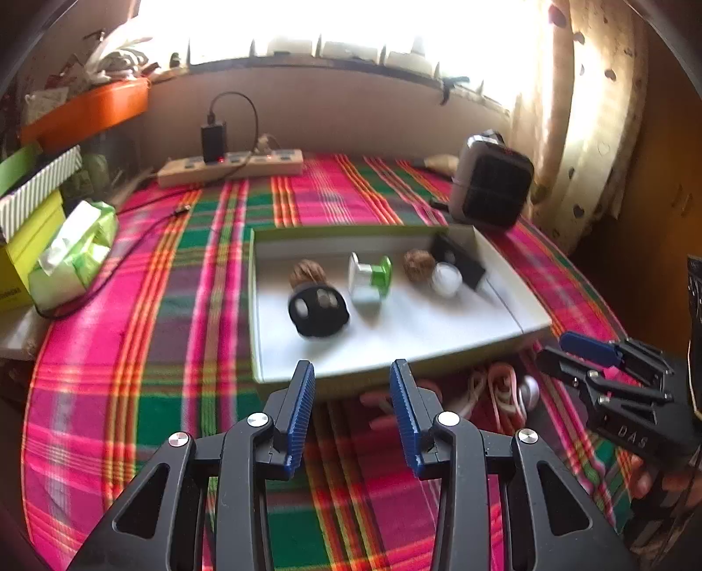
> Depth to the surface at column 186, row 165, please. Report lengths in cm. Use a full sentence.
The surface at column 186, row 165 appears at a camera distance of 35.1 cm.
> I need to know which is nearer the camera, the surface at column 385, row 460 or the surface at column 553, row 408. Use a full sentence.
The nearer to the camera, of the surface at column 385, row 460 and the surface at column 553, row 408, is the surface at column 385, row 460.
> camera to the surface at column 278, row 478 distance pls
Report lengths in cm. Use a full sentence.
The distance between the lens and the surface at column 278, row 478 is 6.5 cm.
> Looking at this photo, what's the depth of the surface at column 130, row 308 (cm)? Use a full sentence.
From the viewpoint of this photo, the surface at column 130, row 308 is 18.0 cm away.
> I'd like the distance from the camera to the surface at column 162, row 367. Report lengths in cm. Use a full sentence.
Along the camera's viewing axis, the surface at column 162, row 367 is 15.3 cm out.
